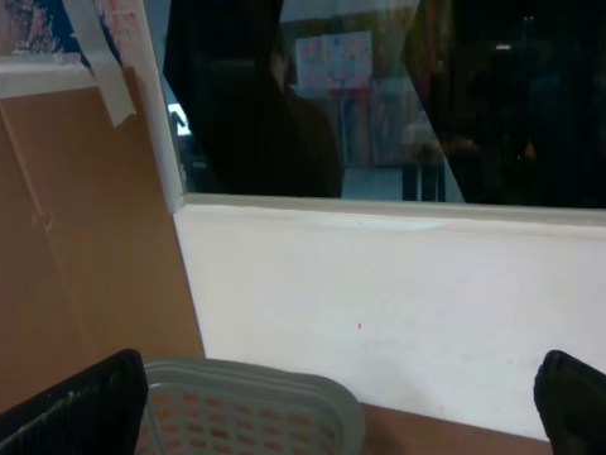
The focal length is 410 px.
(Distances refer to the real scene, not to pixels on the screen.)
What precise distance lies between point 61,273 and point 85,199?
0.359 feet

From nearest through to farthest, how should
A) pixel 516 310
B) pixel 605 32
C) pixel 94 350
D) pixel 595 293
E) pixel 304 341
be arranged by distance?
pixel 605 32 < pixel 595 293 < pixel 516 310 < pixel 94 350 < pixel 304 341

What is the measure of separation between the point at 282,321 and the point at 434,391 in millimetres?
295

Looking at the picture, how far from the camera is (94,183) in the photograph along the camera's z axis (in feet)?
2.061

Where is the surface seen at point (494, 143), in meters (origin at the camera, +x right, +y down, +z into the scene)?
(0.267, -0.117, 0.550)

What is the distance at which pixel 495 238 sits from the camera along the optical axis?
55.0 cm

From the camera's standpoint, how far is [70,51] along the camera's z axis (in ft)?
1.931

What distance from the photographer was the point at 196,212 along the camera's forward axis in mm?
762

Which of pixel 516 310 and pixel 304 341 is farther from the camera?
pixel 304 341

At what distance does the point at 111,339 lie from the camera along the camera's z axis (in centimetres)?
67.0

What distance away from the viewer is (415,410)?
0.712m

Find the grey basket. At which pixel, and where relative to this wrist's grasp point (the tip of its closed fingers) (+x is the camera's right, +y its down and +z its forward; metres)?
(260, 405), offset (-0.052, 0.158, 0.352)

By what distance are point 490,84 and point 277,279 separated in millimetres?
460

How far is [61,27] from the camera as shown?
22.62 inches

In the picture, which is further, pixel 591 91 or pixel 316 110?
pixel 316 110

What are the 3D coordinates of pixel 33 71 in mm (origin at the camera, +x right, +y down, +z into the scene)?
(-337, -196, 542)

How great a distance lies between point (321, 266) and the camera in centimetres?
68.5

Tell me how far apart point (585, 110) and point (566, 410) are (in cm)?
54.7
